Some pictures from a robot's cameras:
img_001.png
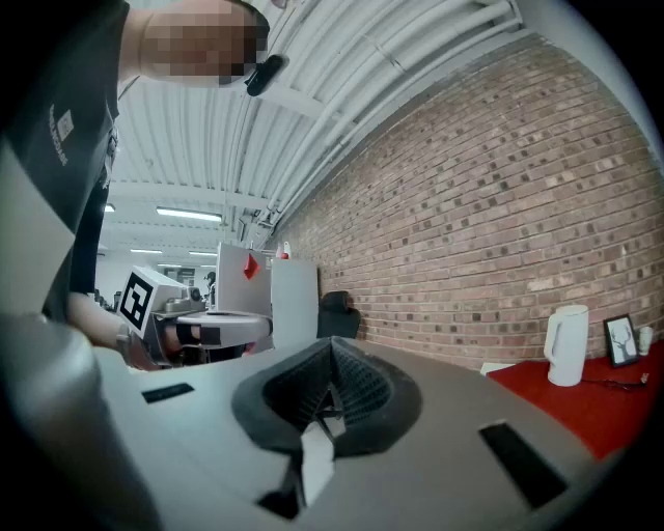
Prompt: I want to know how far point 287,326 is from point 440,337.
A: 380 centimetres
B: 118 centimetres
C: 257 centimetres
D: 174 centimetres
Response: B

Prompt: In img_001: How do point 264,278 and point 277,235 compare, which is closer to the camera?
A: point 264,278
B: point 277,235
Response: A

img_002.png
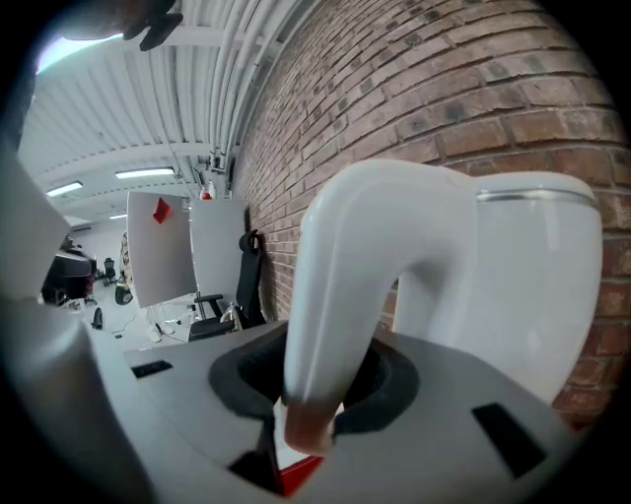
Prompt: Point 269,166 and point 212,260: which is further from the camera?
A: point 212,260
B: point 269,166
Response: A

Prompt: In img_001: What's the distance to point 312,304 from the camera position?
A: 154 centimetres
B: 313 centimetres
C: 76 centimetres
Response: A

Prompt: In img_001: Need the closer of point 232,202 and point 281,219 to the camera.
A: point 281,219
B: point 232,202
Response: B

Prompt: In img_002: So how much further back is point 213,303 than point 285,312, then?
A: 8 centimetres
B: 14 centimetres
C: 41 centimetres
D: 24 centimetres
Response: D

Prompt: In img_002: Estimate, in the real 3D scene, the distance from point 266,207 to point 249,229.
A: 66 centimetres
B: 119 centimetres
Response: A

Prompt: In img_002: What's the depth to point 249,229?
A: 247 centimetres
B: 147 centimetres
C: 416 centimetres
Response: B

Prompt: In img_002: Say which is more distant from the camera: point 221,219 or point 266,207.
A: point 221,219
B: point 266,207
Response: A

